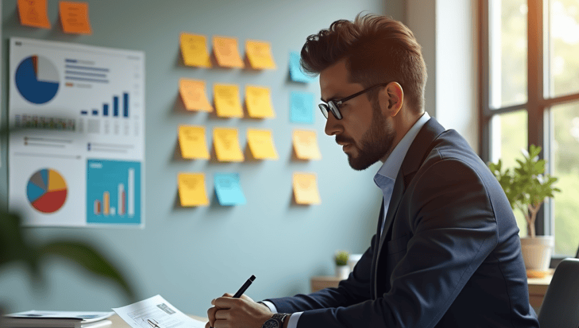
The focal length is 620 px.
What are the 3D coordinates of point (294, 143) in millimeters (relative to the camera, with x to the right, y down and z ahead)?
(22, -91, 2773)

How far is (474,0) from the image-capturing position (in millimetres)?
3063

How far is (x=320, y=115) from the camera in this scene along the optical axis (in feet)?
9.40

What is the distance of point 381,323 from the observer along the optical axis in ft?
3.13

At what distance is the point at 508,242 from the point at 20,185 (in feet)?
5.76

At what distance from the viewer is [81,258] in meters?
0.44

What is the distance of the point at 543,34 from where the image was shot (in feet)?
9.06

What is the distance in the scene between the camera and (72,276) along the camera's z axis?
229cm

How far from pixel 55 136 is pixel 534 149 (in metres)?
1.81

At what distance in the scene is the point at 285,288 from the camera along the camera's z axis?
270cm

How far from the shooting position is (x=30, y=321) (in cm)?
125

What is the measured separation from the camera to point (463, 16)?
9.93 ft

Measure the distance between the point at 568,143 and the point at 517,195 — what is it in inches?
19.6

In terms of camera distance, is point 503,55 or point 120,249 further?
point 503,55

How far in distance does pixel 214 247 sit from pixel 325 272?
54 cm

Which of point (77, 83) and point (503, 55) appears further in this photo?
point (503, 55)

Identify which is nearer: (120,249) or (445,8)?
(120,249)

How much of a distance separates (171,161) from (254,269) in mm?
579

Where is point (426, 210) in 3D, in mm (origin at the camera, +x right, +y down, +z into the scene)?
(239, 81, 1093)

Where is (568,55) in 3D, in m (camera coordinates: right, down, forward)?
(1.18, -0.46, 2.68)

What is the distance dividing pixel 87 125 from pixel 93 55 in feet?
0.95
